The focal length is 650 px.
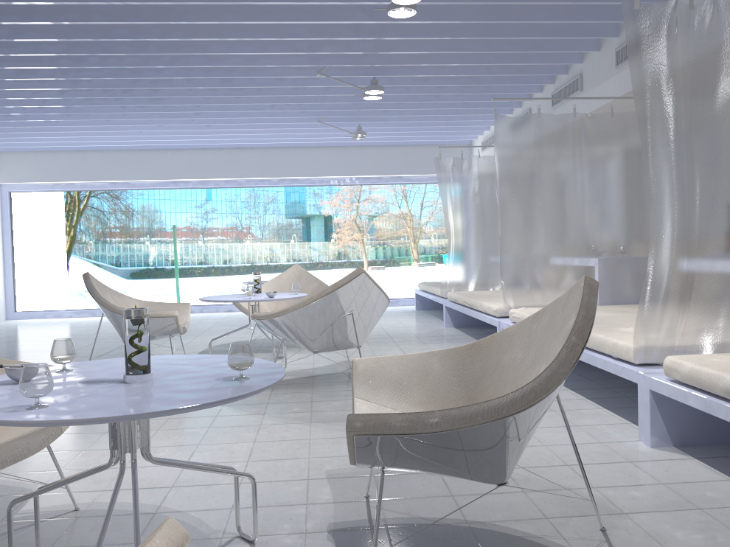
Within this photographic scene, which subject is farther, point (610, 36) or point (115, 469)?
point (610, 36)

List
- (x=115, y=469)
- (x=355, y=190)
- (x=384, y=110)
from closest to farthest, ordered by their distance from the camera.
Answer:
(x=115, y=469), (x=384, y=110), (x=355, y=190)

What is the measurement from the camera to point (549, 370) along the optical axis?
159 centimetres

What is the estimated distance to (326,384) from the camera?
4.23 metres

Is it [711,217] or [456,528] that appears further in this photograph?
[711,217]

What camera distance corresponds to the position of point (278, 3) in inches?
165

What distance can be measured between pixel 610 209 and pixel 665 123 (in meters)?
2.35

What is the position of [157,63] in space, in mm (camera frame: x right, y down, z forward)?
(-1740, -1765, 5486)

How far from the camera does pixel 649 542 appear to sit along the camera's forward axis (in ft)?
6.08

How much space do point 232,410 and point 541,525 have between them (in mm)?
2051

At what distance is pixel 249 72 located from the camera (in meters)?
5.88

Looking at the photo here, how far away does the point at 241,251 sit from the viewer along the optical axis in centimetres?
1152

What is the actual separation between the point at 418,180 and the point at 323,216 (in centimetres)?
223

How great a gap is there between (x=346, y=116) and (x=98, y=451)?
5.56 meters

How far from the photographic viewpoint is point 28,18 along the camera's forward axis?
173 inches

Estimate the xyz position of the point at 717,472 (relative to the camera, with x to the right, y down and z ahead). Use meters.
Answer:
(1.29, 0.73, 2.39)

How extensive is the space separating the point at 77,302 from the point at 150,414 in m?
11.0

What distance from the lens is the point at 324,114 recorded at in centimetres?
768

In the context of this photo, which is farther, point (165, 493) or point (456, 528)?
point (165, 493)

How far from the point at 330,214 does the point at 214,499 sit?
374 inches

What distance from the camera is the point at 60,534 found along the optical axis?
6.67ft

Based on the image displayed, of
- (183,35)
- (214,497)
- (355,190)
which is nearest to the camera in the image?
(214,497)

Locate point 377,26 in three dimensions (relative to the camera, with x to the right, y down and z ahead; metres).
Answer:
(0.10, -1.86, 4.91)
